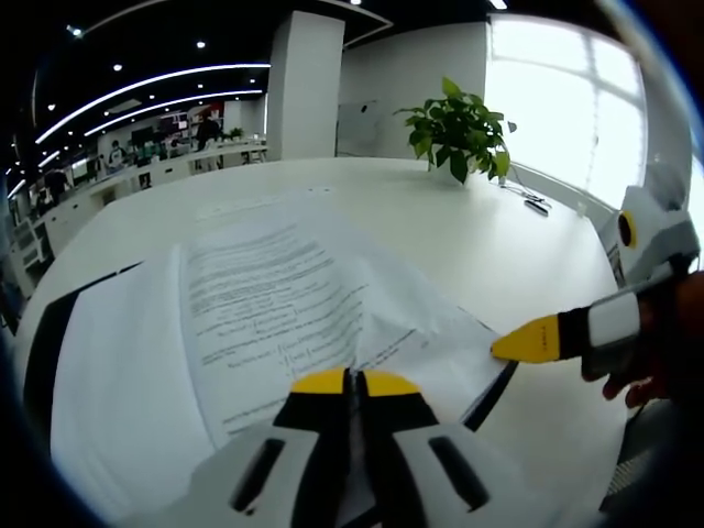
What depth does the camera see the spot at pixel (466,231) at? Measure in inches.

13.4 inches

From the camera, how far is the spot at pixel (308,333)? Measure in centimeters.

14.1 centimeters

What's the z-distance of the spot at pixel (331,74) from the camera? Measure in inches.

83.5 inches

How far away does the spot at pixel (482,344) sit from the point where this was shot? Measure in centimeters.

13.1 centimeters

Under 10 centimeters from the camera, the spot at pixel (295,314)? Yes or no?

No

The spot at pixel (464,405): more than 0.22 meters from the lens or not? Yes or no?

No

